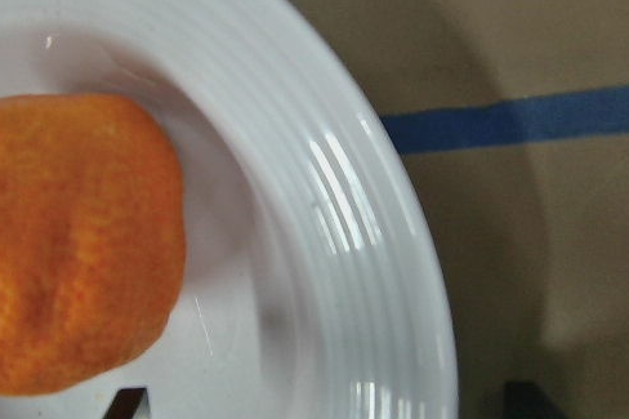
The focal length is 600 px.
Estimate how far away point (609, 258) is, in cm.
13.2
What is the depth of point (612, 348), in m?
0.134
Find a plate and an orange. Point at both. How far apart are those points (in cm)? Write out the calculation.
Plate: pixel (299, 370), depth ≈ 15.3 cm
Orange: pixel (25, 221), depth ≈ 11.8 cm
Offset in the image plane ≈ 6.9 cm
Depth offset = 15.3 - 11.8 = 3.5 cm
Total distance = √(offset in the image plane² + depth offset²) = √(6.9² + 3.5²) = 7.7 cm
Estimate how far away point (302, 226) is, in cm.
13.5
